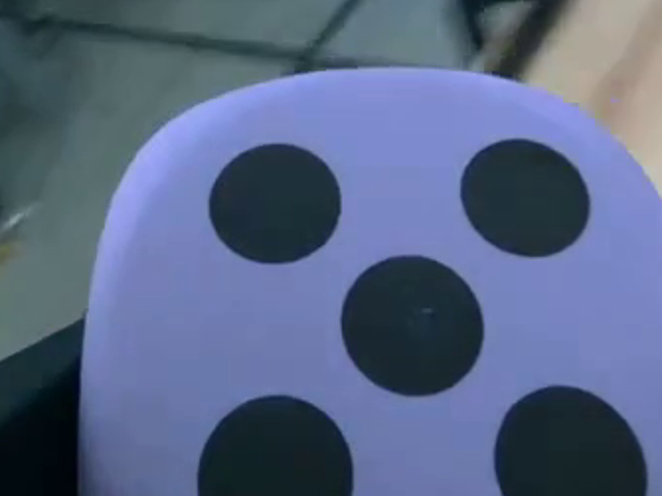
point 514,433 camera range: 7.2 cm.
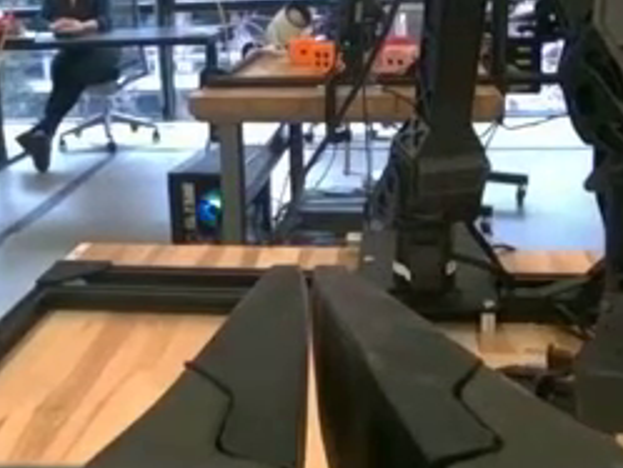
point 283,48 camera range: 255.1 cm.
